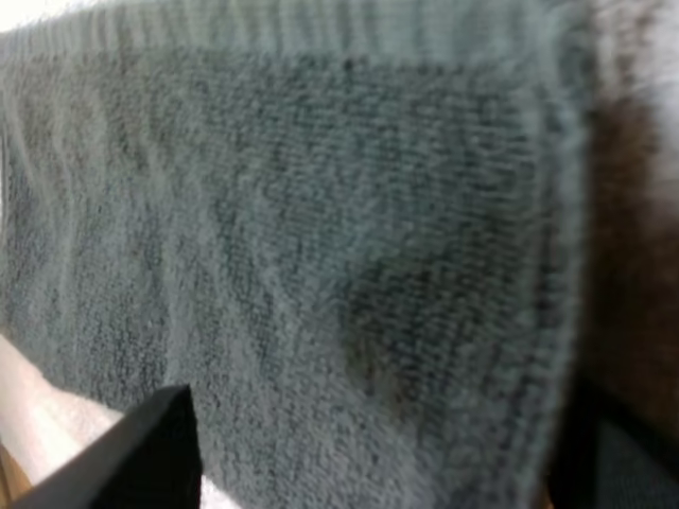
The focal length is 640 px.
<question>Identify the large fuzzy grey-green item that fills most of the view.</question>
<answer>It is a piece of soft, textured cloth that looks like a towel.</answer>
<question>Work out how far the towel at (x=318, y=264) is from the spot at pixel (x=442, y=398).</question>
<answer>roughly 4.1 cm</answer>
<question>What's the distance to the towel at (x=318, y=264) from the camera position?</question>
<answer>roughly 14.3 cm</answer>
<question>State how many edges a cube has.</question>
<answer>A cube has twelve edges.</answer>
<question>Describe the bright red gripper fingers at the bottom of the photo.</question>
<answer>The gripper fingers at the bottom are black, not bright red.</answer>
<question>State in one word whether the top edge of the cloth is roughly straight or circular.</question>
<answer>Straight</answer>
